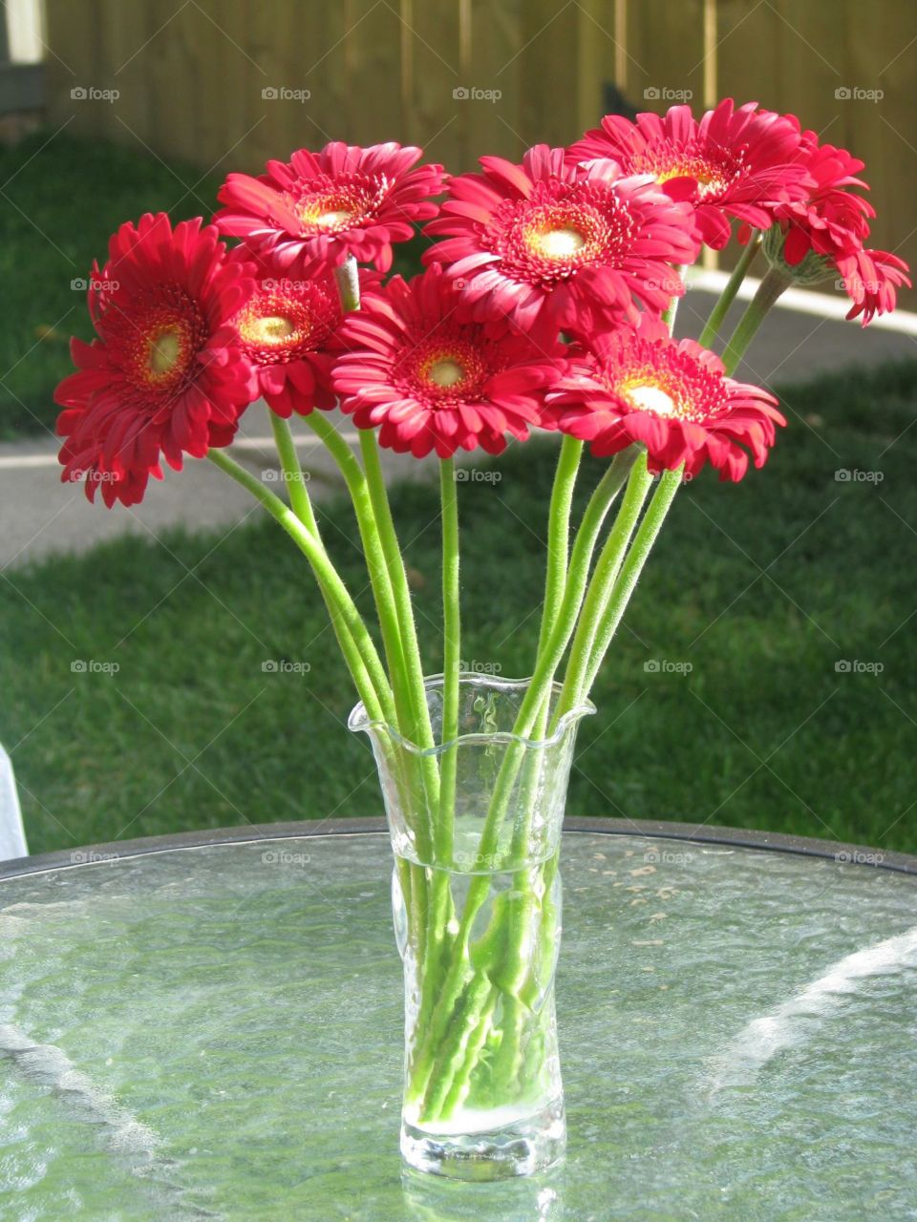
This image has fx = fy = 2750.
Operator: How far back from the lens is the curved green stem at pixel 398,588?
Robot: 1.066m
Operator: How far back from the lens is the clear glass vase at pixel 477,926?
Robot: 1.059m
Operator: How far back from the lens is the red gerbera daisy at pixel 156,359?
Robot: 1.015m
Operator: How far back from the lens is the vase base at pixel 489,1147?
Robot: 1.076m
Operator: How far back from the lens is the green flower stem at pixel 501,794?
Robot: 1.047m
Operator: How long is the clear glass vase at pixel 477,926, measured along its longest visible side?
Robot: 0.195m
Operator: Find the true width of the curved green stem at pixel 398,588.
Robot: 0.007m
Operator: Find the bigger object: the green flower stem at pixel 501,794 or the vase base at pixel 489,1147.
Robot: the green flower stem
